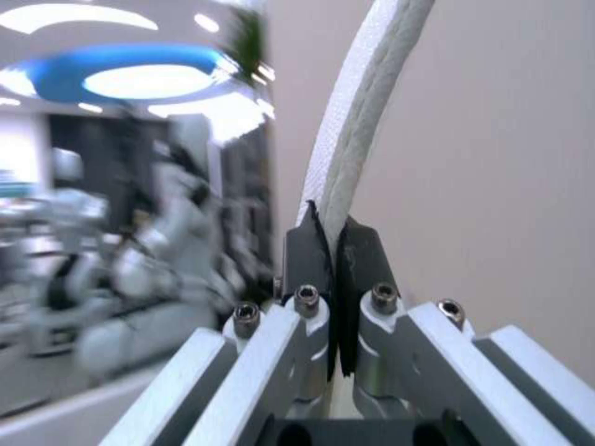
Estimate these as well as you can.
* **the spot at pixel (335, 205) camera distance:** 110 mm
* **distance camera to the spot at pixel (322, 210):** 110 mm
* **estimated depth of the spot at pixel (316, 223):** 111 mm
